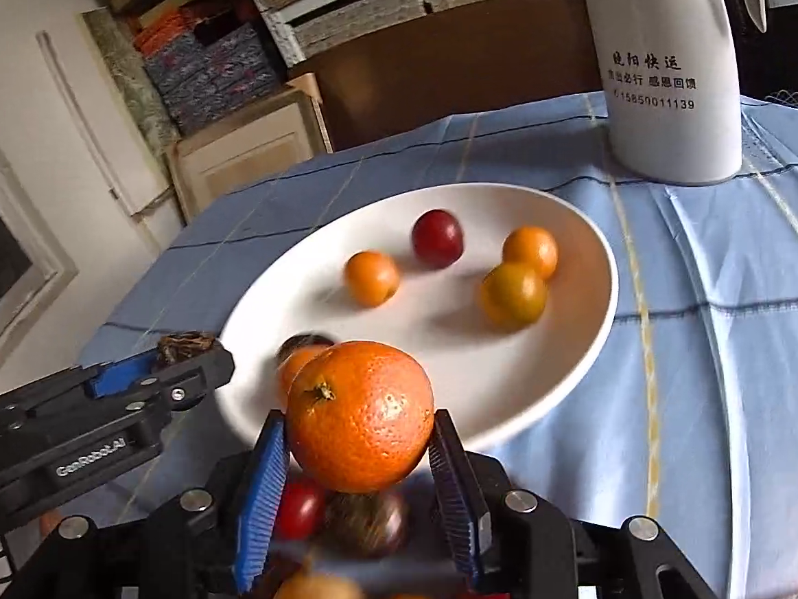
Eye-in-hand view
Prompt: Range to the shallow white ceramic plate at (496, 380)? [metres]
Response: 0.214 m.

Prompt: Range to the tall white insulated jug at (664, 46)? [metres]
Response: 0.208 m.

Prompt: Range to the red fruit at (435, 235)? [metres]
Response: 0.285 m.

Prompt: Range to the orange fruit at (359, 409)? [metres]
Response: 0.111 m.

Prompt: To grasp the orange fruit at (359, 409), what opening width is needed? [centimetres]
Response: 4.2 cm.

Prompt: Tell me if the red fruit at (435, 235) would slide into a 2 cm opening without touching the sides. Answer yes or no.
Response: No.

